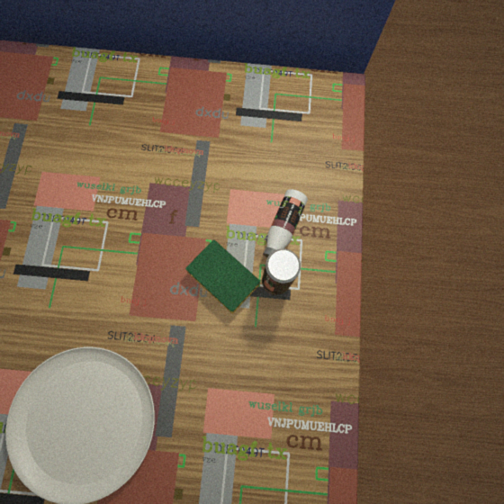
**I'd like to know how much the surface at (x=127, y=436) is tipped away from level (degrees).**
roughly 0°

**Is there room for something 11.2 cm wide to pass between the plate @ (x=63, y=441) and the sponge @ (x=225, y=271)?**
yes

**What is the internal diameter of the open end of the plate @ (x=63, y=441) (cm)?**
roughly 23.2 cm

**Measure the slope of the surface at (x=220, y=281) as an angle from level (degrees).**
roughly 0°

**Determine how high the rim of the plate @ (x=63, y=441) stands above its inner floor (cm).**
roughly 1.6 cm

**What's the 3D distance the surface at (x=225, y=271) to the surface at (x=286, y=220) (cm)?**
roughly 14.1 cm

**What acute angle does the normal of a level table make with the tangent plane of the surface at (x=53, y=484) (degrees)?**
roughly 66°

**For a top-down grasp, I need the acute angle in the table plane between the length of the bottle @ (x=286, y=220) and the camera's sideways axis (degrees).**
roughly 67°

